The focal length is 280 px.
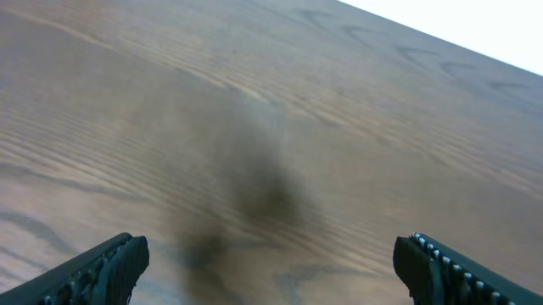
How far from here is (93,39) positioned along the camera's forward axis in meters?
0.375

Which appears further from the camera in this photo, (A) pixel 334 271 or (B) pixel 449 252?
(A) pixel 334 271

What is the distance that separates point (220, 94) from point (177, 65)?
7.6 cm

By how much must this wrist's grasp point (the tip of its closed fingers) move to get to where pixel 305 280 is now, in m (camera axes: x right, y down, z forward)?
(0.032, 0.092, 0.177)

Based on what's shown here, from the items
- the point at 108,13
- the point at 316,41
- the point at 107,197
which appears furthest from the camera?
the point at 316,41

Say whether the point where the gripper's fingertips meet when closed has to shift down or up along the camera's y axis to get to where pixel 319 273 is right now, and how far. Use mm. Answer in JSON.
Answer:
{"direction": "down", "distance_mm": 89}

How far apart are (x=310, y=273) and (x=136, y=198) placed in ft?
0.627

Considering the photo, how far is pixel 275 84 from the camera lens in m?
0.406

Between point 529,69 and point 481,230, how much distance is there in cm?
48.5

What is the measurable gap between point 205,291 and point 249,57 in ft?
1.074

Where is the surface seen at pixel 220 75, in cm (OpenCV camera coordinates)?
(-7.6, -10.9, 39.1)

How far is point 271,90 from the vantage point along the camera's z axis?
398 millimetres

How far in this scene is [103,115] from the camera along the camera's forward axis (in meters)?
0.318

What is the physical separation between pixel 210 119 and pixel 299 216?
16.1 centimetres

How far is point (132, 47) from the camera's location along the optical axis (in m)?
0.383

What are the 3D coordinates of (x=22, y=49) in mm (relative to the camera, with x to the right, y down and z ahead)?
(-315, -129, 342)

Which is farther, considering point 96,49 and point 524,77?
point 524,77

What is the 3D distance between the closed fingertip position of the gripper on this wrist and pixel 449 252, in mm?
54

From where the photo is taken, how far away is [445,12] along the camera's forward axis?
55.6 cm

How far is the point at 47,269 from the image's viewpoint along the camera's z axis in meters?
0.231

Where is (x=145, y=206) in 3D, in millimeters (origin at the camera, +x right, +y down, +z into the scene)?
(-129, 54, 275)

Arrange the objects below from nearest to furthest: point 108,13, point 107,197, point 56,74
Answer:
1. point 107,197
2. point 56,74
3. point 108,13

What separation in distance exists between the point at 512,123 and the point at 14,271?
70.5 centimetres

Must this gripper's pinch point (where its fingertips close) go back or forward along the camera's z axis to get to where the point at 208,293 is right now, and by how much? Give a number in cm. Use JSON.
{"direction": "forward", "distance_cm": 15.3}

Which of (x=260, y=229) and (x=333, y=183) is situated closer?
(x=260, y=229)

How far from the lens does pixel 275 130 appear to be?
0.362 meters

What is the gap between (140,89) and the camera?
348 mm
